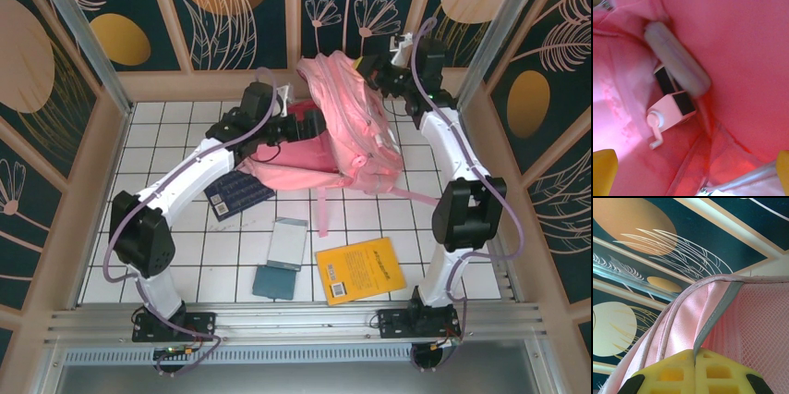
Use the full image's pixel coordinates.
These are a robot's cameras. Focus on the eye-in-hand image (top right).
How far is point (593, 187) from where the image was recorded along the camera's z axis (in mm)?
75

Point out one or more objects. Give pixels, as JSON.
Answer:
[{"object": "sharpener", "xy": [671, 110]}]

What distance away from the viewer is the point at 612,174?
0.092 meters

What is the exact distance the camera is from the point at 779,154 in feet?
0.300

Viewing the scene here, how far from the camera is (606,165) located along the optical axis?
0.084m

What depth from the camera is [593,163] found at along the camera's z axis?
75 millimetres
